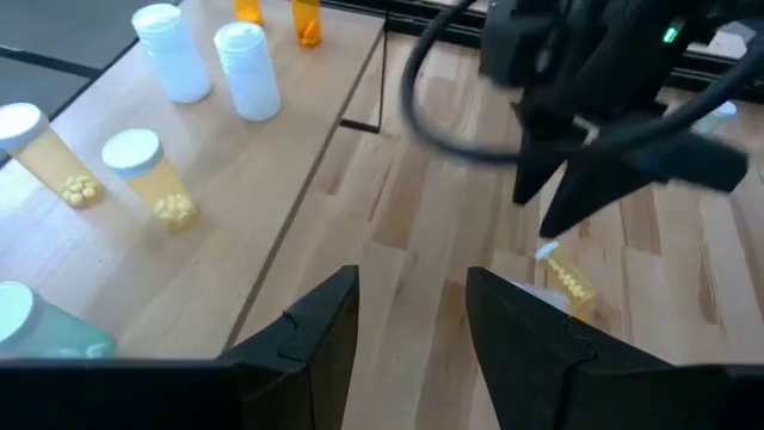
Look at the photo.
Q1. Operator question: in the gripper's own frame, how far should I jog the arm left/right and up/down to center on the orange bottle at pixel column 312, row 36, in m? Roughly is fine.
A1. 0.07 m to the left; 0.09 m up.

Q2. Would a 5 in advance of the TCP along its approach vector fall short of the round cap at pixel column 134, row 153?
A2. No.

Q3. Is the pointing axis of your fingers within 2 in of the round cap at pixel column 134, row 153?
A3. No.

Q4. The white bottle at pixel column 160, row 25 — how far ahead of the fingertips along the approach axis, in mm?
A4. ~185 mm.

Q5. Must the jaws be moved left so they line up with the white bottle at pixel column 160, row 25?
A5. Yes.

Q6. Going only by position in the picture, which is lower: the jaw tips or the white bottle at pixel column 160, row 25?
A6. The jaw tips.

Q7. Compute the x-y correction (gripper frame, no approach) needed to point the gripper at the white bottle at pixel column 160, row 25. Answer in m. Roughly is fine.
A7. 0.16 m to the left; 0.09 m up.

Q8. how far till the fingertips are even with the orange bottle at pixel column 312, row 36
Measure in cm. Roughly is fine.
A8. ~28 cm.

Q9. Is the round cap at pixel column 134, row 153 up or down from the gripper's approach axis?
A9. Up.

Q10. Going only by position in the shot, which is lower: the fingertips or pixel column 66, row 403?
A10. Pixel column 66, row 403.

